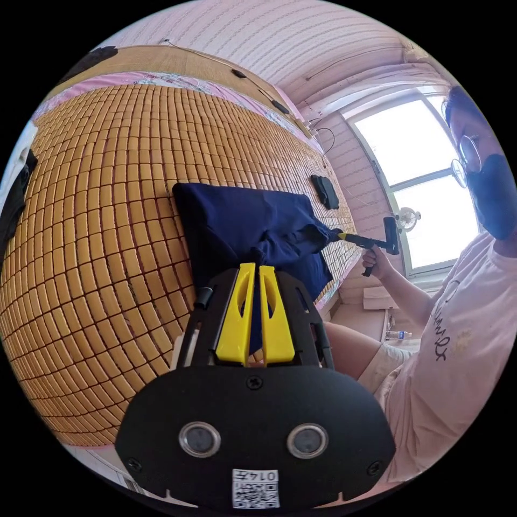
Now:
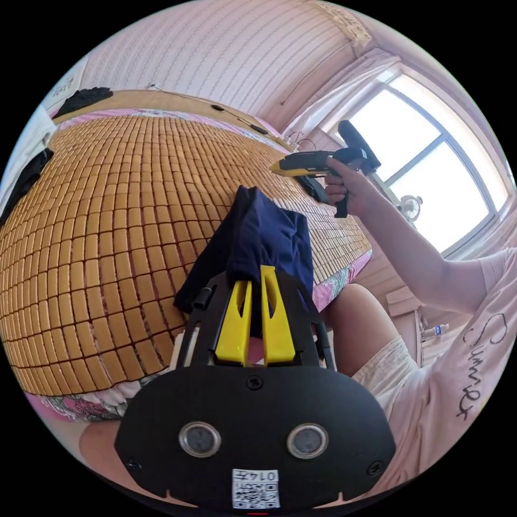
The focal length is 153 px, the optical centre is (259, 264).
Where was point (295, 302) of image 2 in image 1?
on the gripper
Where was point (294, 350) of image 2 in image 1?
on the gripper
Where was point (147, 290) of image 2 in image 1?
hidden
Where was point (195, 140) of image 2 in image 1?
[221, 132]
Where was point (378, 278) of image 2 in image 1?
[360, 271]
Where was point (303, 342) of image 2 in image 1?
on the gripper
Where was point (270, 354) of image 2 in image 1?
on the gripper
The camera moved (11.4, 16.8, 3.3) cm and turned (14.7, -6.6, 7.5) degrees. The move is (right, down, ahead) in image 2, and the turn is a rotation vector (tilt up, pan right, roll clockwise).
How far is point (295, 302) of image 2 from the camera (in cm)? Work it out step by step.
Match in image 1: it moves with the camera, so can't triangulate
Estimated depth ≈ 8.7 cm
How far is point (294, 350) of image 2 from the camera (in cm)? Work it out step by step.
Match in image 1: it moves with the camera, so can't triangulate
Estimated depth ≈ 6.3 cm
